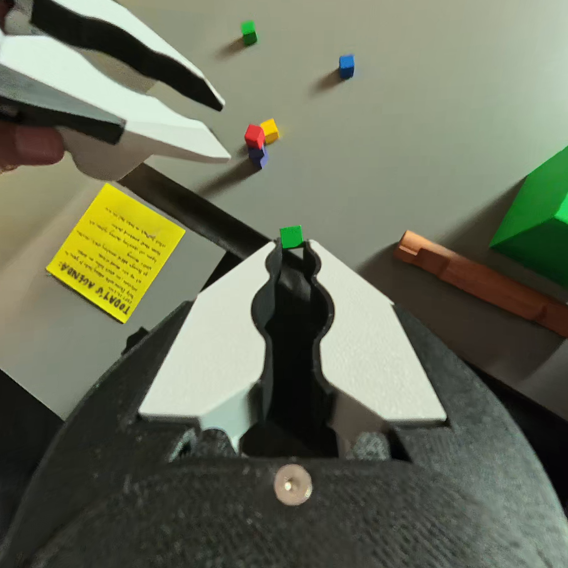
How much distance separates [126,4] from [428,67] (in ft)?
0.845

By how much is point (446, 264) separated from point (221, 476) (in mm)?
180

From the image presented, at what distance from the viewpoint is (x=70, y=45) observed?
14.3cm

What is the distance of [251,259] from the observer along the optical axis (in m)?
0.116

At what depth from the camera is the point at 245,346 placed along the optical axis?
0.081 metres

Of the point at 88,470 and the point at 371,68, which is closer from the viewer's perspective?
the point at 88,470

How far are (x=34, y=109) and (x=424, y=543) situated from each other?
15.9cm

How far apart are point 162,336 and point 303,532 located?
0.183 ft

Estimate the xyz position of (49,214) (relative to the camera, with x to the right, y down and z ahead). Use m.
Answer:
(-0.180, -0.054, 0.243)

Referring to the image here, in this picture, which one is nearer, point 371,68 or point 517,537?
point 517,537

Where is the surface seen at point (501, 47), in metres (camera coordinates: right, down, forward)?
(0.162, -0.175, 0.217)

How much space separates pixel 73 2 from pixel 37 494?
0.603ft

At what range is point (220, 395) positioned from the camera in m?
0.069

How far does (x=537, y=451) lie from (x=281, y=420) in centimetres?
15.4

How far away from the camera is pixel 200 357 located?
0.257 ft

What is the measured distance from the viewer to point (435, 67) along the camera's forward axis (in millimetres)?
221

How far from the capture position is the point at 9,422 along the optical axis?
25.8cm

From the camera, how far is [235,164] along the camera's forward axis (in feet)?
0.757

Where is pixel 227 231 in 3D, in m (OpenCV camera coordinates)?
(-0.040, -0.039, 0.225)

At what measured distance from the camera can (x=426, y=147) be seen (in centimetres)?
21.5
